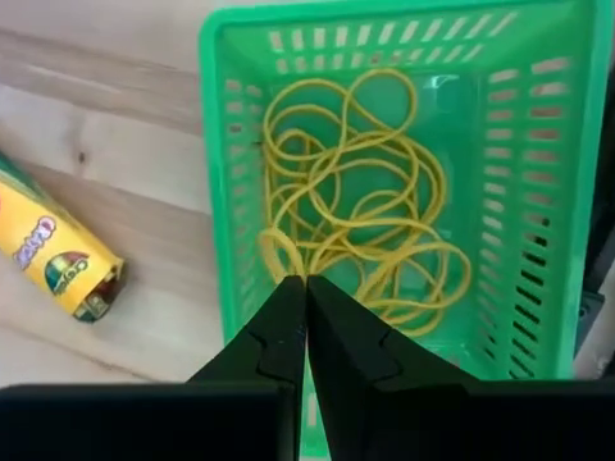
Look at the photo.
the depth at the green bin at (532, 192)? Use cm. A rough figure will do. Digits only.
15
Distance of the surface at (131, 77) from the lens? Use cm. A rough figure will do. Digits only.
18
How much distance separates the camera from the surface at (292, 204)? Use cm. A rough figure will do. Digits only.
18
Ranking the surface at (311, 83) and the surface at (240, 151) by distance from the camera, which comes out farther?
surface at (311, 83)
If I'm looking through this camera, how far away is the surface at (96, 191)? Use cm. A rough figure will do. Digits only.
19
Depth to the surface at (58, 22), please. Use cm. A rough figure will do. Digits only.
17
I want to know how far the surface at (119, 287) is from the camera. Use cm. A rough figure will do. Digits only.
19
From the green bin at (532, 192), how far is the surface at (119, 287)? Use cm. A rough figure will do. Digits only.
18
